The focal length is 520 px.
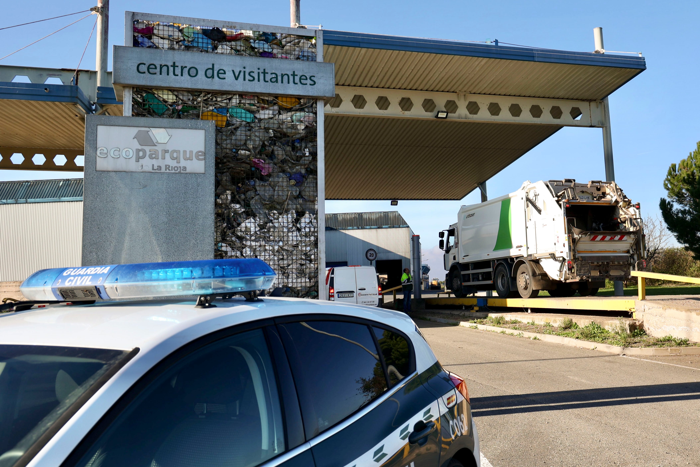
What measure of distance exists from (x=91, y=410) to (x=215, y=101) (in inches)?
337

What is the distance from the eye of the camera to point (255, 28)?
31.0 feet

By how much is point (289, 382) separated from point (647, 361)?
8.39 m

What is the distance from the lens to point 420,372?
2633mm

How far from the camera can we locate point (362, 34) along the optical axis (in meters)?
15.6

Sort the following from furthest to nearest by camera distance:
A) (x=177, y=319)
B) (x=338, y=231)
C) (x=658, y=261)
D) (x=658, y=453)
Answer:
(x=338, y=231) > (x=658, y=261) > (x=658, y=453) > (x=177, y=319)

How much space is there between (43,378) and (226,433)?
60cm

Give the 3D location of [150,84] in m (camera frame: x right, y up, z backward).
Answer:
(-3.36, 2.51, -8.67)

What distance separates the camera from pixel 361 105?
62.2ft

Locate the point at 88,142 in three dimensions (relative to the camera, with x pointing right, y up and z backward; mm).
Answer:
(-3762, 1307, -7402)

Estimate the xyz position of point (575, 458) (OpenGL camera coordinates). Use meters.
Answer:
(1.83, -1.83, -4.19)

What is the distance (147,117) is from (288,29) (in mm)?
3283

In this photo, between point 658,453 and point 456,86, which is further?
point 456,86

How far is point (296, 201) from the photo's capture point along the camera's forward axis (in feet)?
31.1

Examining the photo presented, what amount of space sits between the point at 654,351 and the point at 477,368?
3297 millimetres

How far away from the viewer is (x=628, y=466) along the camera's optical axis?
159 inches

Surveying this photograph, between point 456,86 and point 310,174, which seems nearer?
point 310,174

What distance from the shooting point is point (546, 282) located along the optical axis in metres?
15.7

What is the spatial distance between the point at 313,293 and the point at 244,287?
750 centimetres

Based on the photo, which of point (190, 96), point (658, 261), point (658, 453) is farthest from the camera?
point (658, 261)

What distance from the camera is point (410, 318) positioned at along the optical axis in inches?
112

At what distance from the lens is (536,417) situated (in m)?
5.35
